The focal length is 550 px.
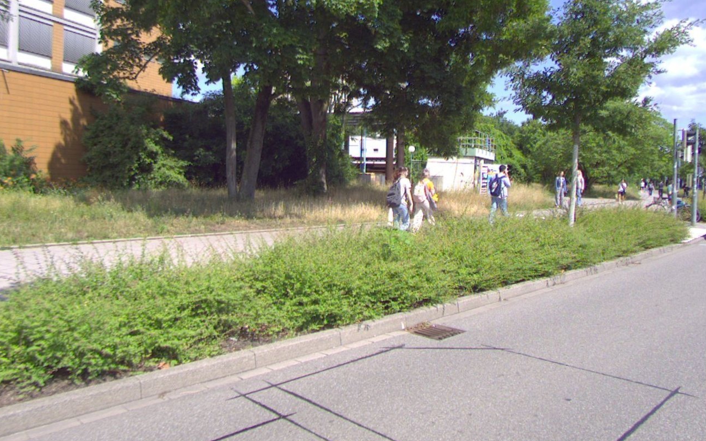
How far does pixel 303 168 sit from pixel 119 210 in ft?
46.2

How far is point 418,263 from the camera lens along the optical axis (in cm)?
662

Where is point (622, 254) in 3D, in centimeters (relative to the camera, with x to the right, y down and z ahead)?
(532, 63, 1142)

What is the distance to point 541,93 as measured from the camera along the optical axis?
11221 mm

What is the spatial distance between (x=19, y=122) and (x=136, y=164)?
449 centimetres

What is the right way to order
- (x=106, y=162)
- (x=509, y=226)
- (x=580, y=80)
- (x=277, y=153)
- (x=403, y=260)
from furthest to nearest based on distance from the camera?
(x=277, y=153)
(x=106, y=162)
(x=580, y=80)
(x=509, y=226)
(x=403, y=260)

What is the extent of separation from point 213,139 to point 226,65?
14011mm

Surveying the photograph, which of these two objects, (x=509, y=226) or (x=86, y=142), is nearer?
(x=509, y=226)

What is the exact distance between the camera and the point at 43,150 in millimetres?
20515

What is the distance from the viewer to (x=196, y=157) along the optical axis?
81.5 feet

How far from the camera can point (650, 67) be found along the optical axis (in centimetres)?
1120

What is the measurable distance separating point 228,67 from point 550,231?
26.8 ft

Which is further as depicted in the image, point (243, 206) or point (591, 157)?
point (591, 157)

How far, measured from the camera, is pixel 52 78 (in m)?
20.6

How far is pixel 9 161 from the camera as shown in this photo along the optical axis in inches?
706

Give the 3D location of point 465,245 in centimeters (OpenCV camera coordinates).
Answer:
(151, 32, 760)

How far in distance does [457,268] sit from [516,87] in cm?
538

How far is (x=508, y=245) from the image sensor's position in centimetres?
824

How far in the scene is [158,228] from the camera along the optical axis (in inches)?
445

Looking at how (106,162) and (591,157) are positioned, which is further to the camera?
(591,157)

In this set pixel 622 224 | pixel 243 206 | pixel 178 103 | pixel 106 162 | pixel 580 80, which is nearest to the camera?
pixel 580 80

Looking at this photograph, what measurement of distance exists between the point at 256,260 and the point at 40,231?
247 inches

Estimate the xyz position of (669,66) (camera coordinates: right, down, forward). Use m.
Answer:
(6.29, -2.98, 11.32)
